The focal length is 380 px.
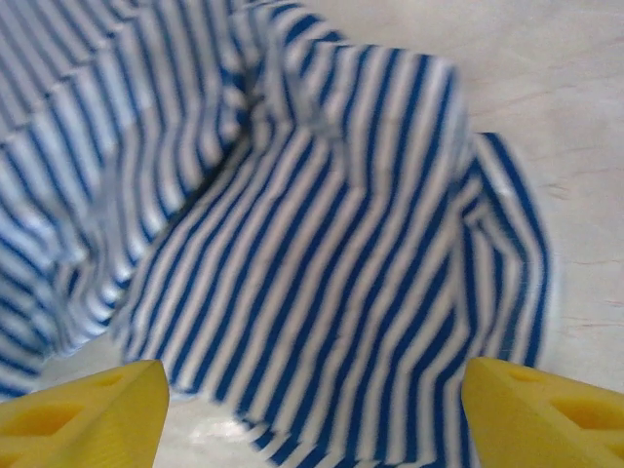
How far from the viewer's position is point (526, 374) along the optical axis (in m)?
0.08

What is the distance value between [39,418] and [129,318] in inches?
3.32

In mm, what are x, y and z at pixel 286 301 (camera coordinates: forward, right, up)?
(137, -8, -24)

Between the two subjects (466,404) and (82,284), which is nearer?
(466,404)

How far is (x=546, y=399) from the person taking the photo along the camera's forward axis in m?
0.07

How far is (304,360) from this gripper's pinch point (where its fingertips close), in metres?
0.04

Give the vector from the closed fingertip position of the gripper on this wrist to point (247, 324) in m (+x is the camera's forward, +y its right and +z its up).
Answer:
(0.044, -0.023, 0.003)

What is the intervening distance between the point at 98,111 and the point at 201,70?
0.05 meters

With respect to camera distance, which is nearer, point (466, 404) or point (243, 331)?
point (466, 404)

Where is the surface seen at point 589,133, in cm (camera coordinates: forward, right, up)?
(13.3, 9.9, 3.6)

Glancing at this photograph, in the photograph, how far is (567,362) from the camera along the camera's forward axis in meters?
0.14

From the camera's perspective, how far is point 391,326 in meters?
0.14

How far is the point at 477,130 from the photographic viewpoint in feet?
0.47

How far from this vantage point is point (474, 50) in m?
0.14

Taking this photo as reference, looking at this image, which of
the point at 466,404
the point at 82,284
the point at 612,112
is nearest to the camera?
the point at 466,404

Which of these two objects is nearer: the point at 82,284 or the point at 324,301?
the point at 324,301

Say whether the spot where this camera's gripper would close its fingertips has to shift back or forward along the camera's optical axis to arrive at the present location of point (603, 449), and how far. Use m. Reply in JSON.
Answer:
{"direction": "back", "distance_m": 0.038}

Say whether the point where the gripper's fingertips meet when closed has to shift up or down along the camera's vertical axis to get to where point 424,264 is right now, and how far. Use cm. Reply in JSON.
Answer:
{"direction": "up", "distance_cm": 2.5}

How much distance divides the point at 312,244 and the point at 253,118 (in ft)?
0.18

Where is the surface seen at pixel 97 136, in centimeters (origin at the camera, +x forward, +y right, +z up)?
(16.4, -9.0, 4.2)

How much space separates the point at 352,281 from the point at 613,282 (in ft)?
0.30

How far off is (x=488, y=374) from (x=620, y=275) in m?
0.09

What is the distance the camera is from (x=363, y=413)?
138mm

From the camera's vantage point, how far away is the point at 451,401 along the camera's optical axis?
13.6cm

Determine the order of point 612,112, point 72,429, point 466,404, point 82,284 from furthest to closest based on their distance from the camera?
point 82,284
point 612,112
point 466,404
point 72,429

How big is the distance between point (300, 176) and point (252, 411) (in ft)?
0.28

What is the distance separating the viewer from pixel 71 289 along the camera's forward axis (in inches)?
6.66
